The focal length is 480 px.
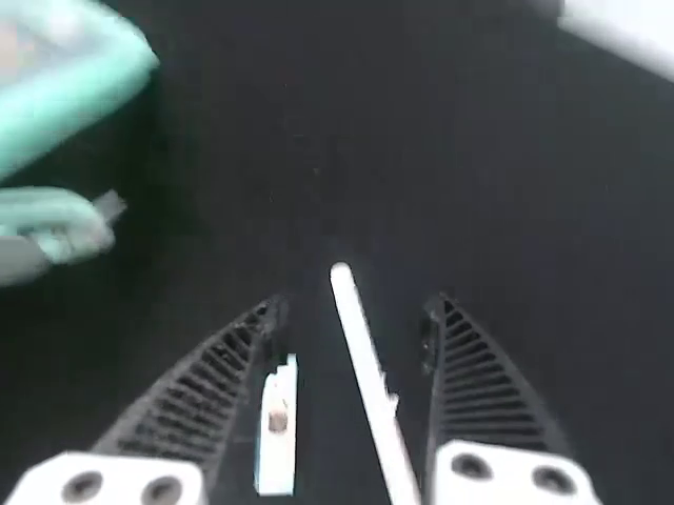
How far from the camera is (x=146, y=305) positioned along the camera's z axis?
0.24 m

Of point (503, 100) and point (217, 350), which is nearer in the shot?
point (217, 350)

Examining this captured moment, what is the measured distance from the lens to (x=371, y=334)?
0.27 metres

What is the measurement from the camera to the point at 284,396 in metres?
0.24

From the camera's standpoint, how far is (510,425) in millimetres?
87

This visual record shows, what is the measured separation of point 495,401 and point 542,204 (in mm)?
277

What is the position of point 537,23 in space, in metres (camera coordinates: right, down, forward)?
(0.171, -0.185, 0.398)

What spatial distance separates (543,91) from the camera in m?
0.37

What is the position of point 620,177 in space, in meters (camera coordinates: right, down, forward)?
(0.221, -0.053, 0.366)

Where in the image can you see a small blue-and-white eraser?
[275, 426]

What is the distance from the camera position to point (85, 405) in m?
0.22

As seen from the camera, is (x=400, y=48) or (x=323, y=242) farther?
(x=400, y=48)

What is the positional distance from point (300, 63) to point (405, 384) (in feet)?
0.70

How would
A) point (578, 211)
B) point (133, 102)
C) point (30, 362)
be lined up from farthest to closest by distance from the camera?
point (578, 211), point (133, 102), point (30, 362)

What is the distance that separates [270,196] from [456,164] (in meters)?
0.13

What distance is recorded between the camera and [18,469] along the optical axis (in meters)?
0.20

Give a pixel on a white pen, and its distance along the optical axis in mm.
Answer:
[370,389], 256 mm

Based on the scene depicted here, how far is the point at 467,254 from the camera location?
30.4 centimetres

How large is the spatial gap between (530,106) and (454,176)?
0.325ft
